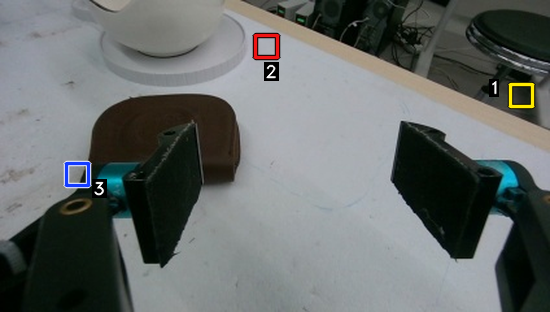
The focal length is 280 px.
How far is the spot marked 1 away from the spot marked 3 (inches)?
74.1in
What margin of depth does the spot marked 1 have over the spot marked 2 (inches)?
41.8in
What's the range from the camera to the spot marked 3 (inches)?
8.4in
